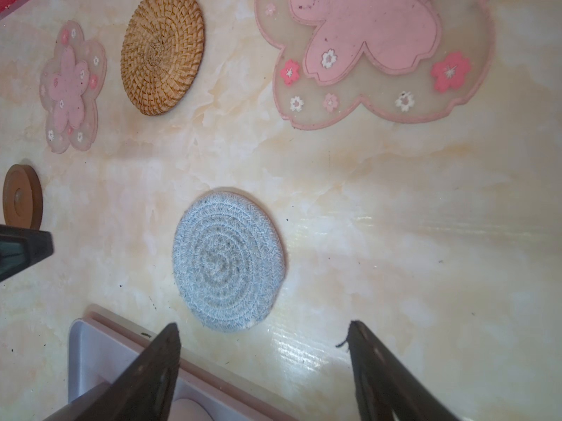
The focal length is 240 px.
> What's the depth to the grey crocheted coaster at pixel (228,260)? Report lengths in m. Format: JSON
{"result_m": 0.185}
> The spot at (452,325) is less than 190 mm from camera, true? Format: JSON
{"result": true}
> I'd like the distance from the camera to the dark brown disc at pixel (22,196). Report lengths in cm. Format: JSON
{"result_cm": 32.3}
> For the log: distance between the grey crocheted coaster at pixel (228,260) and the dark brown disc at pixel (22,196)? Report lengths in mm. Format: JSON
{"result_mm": 376}
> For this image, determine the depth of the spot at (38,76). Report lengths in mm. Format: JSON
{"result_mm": 308}
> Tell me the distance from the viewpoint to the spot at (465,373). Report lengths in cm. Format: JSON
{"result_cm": 13.6}
